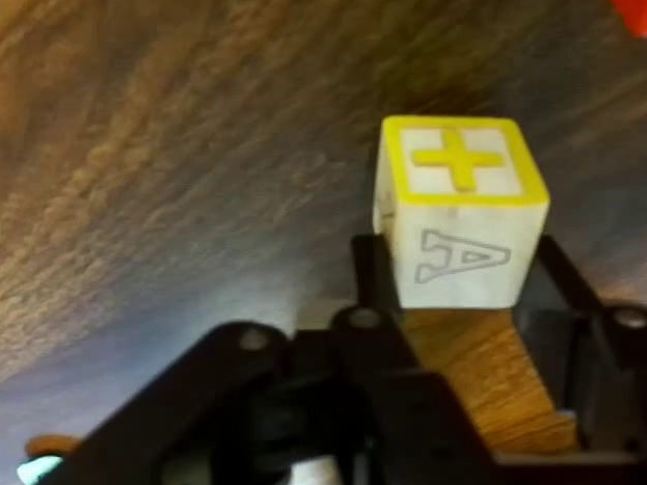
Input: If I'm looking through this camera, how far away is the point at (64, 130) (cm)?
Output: 16.8 cm
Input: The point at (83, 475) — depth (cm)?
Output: 9.1 cm
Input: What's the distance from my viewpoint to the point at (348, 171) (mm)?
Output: 182 mm
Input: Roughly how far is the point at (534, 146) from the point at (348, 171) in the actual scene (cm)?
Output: 4.4 cm
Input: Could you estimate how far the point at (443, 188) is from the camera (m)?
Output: 0.146 m
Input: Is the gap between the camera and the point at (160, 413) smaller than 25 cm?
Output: yes
